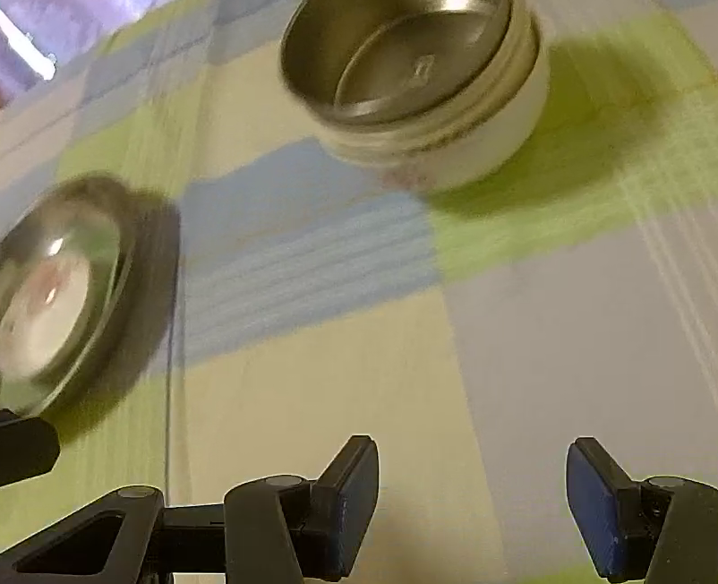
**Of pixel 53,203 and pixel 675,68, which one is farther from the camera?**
pixel 53,203

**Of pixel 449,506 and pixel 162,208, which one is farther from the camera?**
pixel 162,208

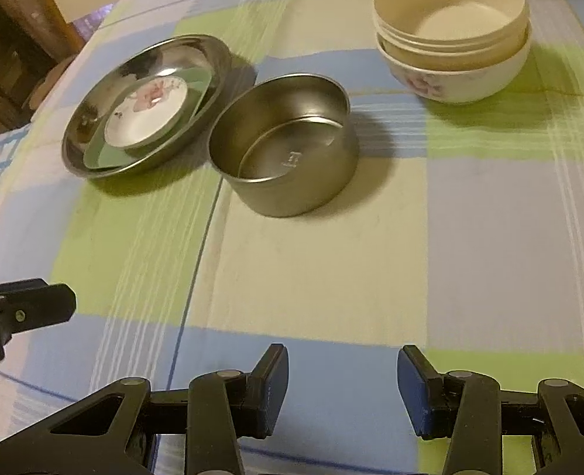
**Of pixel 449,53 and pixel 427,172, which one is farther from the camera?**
pixel 427,172

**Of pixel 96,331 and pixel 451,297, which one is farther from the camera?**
pixel 96,331

